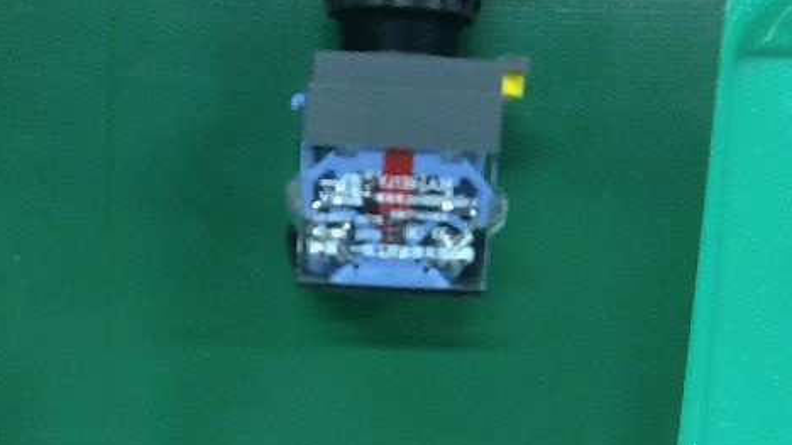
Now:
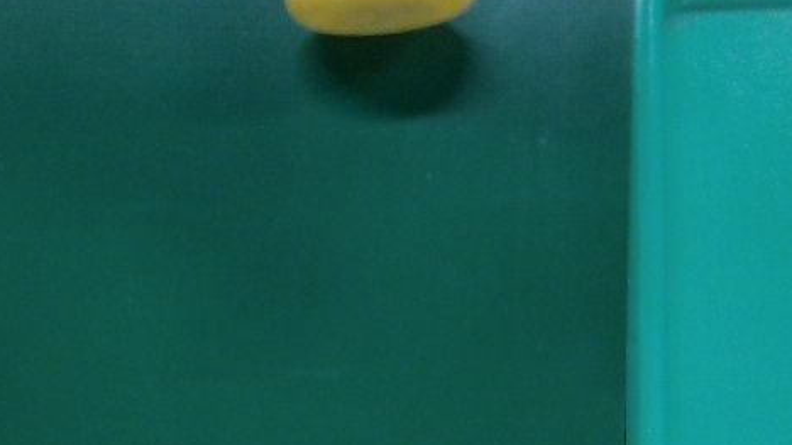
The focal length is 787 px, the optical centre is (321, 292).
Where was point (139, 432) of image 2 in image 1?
out of view
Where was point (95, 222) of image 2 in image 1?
[94, 281]
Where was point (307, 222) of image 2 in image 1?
[334, 294]
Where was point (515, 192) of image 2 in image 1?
[571, 274]
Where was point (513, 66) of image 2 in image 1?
[580, 133]
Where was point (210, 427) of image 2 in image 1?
out of view
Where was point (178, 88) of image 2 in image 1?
[197, 135]
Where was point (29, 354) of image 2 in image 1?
[13, 424]
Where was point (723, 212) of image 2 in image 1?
[777, 277]
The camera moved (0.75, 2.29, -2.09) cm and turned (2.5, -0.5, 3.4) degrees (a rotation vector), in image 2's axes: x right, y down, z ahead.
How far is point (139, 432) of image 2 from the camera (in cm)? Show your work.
Same point in image 1: out of view, so can't triangulate
Estimated depth ≈ 18.1 cm
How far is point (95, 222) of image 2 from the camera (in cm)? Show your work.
Same point in image 1: (94, 281)
Lens distortion: small
Corrected for the turn = (94, 281) rotated by (-2.5, 0.5, -3.4) degrees = (102, 329)
Shift in y = 329 − 222 = 107 px
Pixels from centre = 329 − 292 = 37 px
Depth = (focal length × move down − pixels from centre × move ahead) ÷ shift = (787 × 2.29 − 37 × (-2.09)) ÷ 107 = (1802.23 − (-77.33)) ÷ 107 = 1879.56 ÷ 107 = 17.6 cm
